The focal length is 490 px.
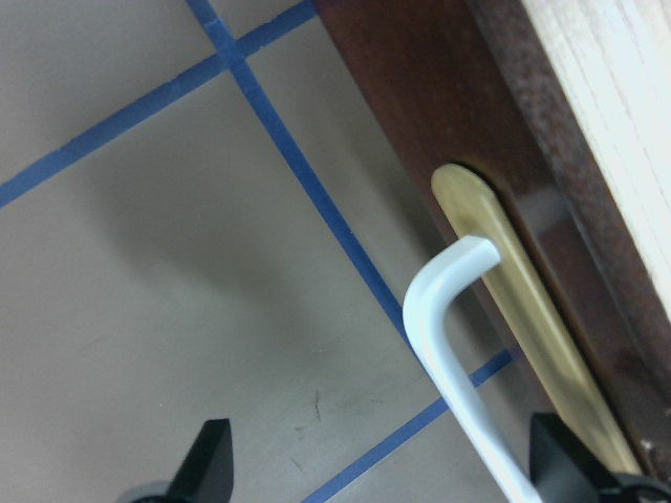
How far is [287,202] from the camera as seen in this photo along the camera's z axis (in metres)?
0.272

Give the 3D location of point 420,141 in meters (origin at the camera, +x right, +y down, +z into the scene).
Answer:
(0.028, -0.037, 0.162)

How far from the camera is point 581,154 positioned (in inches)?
4.23

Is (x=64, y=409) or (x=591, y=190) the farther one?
(x=64, y=409)

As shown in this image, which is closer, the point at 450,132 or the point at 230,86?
the point at 450,132

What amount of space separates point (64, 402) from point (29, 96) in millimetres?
158

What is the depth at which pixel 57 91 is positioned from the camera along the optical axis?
241 millimetres

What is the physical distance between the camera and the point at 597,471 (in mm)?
112

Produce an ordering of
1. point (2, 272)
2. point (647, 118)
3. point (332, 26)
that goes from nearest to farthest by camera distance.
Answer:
point (647, 118) < point (332, 26) < point (2, 272)

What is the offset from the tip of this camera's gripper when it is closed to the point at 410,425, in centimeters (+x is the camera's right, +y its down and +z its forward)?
(3.3, 5.0, 14.3)

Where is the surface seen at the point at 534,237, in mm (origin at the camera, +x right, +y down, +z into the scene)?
(55, -5, 137)

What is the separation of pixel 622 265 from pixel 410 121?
7.9 cm

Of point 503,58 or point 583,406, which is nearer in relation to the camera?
point 503,58

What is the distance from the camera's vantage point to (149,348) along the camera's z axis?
0.868 ft

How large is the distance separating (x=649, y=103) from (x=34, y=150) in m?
0.259

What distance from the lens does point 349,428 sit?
11.63 inches

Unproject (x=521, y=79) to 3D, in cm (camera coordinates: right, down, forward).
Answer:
(4.2, -4.0, 11.0)

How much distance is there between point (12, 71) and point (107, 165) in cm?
6.1

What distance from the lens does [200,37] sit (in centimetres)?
25.3

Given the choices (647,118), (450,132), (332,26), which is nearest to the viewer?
(647,118)

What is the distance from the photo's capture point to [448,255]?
15.2 cm

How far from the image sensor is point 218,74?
257mm

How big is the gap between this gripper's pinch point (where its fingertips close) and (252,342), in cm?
13.1

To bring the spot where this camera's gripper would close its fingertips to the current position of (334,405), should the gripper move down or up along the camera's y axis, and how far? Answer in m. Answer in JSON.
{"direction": "down", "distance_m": 0.034}

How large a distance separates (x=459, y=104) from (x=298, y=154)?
0.483ft

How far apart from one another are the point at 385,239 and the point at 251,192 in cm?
8.2

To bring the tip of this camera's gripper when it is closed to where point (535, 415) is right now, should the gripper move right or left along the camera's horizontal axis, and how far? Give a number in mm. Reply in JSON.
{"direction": "right", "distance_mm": 45}
